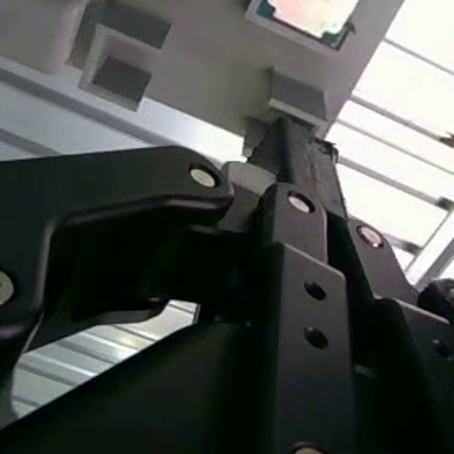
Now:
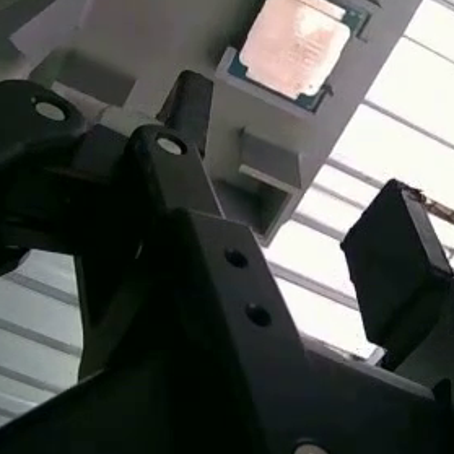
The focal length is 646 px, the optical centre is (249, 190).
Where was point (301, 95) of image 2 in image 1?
[326, 33]
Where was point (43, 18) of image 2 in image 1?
out of view
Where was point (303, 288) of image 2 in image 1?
hidden
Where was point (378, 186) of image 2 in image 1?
[399, 121]
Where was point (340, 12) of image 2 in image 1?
out of view
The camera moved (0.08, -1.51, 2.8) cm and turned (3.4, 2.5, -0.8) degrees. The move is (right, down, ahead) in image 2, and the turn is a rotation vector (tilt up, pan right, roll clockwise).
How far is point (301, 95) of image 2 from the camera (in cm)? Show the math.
In image 1: (326, 33)
Lens distortion: small
With the camera's turn undone = (326, 33) rotated by (-3.4, -2.5, 0.8) degrees = (299, 75)
Shift in y = 75 - 95 = -20 px
Pixels from centre = 75 - 190 = -115 px
Depth = (focal length · move down - pixels from centre · move ahead) / shift = (646 · (-1.51) - (-115) · 2.8) / (-20) = (-975.46 - (-322)) / (-20) = -653.46 / (-20) = 32.7 cm
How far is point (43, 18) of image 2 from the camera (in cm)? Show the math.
In image 1: out of view, so can't triangulate
Depth ≈ 23.1 cm
